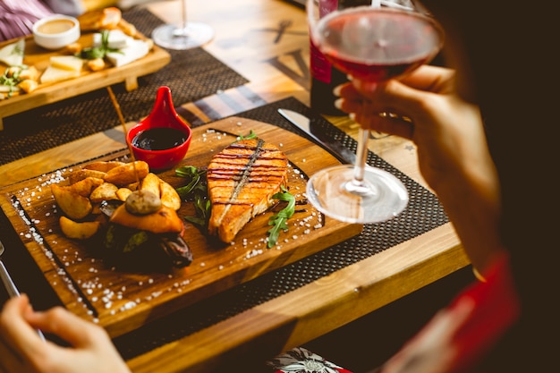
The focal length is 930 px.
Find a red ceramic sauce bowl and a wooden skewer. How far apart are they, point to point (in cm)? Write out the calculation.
Red ceramic sauce bowl: at (168, 135), depth ~ 109.3 cm
Wooden skewer: at (123, 127), depth ~ 94.2 cm
Difference across the image ~ 2.7 cm
Depth difference = 109.3 - 94.2 = 15.1 cm
Total distance = sqrt(difference across the image**2 + depth difference**2) = sqrt(2.7**2 + 15.1**2) = 15.3 cm
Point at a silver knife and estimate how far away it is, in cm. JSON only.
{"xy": [319, 137], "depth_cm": 117.3}
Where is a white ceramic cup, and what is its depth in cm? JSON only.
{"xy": [55, 31], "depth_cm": 140.9}
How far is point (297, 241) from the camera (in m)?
0.980
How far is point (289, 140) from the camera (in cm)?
114.3
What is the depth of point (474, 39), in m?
0.738
